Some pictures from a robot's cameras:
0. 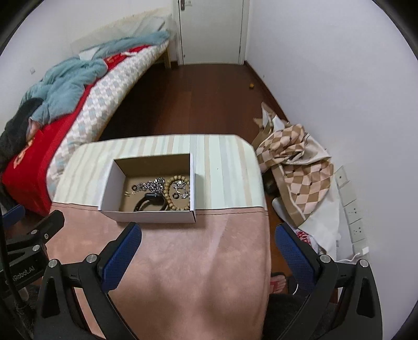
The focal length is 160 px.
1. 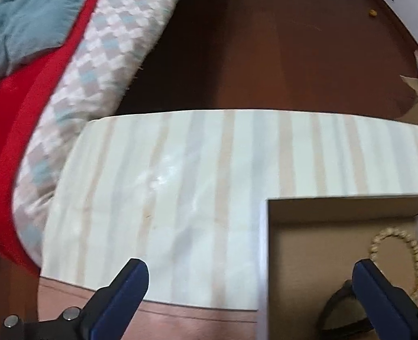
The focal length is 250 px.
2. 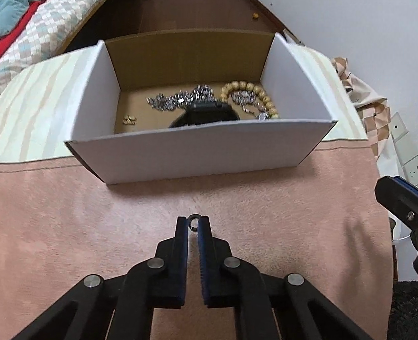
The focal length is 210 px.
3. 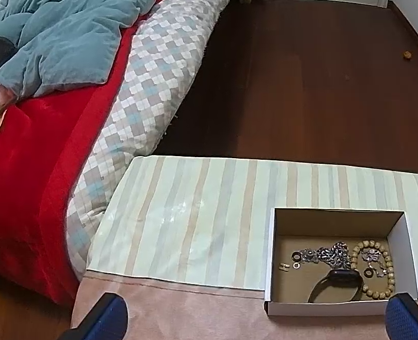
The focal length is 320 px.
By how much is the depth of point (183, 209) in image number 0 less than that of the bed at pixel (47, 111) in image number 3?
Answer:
31.5 cm
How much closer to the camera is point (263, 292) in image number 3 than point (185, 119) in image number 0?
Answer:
77.7 cm
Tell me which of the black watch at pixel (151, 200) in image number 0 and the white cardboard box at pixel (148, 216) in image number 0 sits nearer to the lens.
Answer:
The white cardboard box
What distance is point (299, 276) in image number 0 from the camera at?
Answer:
6.9 cm
